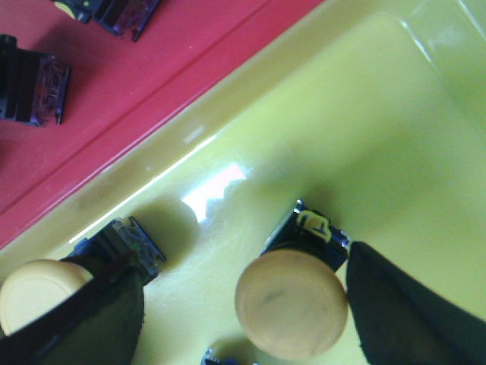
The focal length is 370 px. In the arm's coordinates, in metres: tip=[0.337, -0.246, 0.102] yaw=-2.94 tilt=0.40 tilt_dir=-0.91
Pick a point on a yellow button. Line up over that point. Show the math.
Yellow button: pixel (291, 302)
Where the gripper would land: (248, 274)
Gap right in the picture ≈ 0.013 m
Gap up in the picture ≈ -0.008 m
Picture right, in the arm's axes = (cos(yaw), sin(yaw)) = (cos(-2.94), sin(-2.94)) = (-0.980, -0.200)
Picture up, in the arm's axes = (-sin(yaw), cos(yaw)) = (0.200, -0.980)
Move = gap right × picture right + gap up × picture up = 0.013 × (-0.980, -0.200) + (-0.008) × (0.200, -0.980) = (-0.014, 0.005) m
Target = tip + move = (0.337, -0.246) + (-0.014, 0.005) = (0.323, -0.241) m
Distance to move = √((-0.014)² + 0.005²) = 0.015 m
Lined up before moving (within 0.02 m)? 0.015 < 0.02, so yes
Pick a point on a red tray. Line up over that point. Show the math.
Red tray: pixel (129, 87)
Where the gripper would land: (248, 274)
Gap right in the picture ≈ -0.078 m
Gap up in the picture ≈ 0.082 m
Picture right, in the arm's axes = (cos(yaw), sin(yaw)) = (cos(-2.94), sin(-2.94)) = (-0.980, -0.200)
Picture up, in the arm's axes = (-sin(yaw), cos(yaw)) = (0.200, -0.980)
Move = gap right × picture right + gap up × picture up = -0.078 × (-0.980, -0.200) + 0.082 × (0.200, -0.980) = (0.093, -0.065) m
Target = tip + move = (0.337, -0.246) + (0.093, -0.065) = (0.430, -0.311) m
Distance to move = √(0.093² + (-0.065)²) = 0.113 m
Lined up before moving (within 0.02 m)? 0.113 ≥ 0.02, so no
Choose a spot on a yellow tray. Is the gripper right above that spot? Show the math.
Yellow tray: pixel (355, 117)
Where the gripper would land: (248, 274)
Gap right in the picture ≈ 0.043 m
Gap up in the picture ≈ 0.060 m
Picture right, in the arm's axes = (cos(yaw), sin(yaw)) = (cos(-2.94), sin(-2.94)) = (-0.980, -0.200)
Picture up, in the arm's axes = (-sin(yaw), cos(yaw)) = (0.200, -0.980)
Move = gap right × picture right + gap up × picture up = 0.043 × (-0.980, -0.200) + 0.060 × (0.200, -0.980) = (-0.030, -0.067) m
Target = tip + move = (0.337, -0.246) + (-0.030, -0.067) = (0.307, -0.313) m
Distance to move = √((-0.030)² + (-0.067)²) = 0.073 m
Lined up (within 0.02 m)? 0.073 ≥ 0.02, so no
